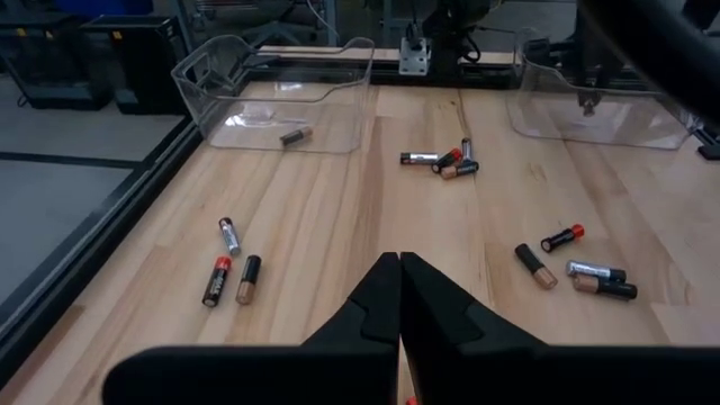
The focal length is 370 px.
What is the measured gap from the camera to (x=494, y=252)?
371 mm

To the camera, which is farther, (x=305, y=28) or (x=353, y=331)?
(x=305, y=28)

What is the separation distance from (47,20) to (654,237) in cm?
296.1

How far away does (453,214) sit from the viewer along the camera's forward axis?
41.3 cm

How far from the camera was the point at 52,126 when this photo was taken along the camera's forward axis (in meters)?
2.198

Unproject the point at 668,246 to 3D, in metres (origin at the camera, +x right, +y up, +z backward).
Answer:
(0.318, -0.043, -0.373)

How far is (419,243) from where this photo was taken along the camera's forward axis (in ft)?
1.251

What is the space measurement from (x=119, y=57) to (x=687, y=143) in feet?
8.428

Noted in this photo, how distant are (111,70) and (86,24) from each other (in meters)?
0.258

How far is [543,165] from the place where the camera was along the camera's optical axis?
0.478m

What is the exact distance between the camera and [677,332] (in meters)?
0.304

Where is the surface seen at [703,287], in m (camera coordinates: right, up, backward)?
(0.318, -0.076, -0.336)

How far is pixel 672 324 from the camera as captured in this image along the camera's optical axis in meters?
0.309

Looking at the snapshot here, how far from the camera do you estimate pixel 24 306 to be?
309 mm

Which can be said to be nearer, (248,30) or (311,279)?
(311,279)

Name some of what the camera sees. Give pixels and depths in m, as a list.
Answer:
- scattered batteries [450, 160]: 0.472 m

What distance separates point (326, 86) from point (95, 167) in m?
1.799
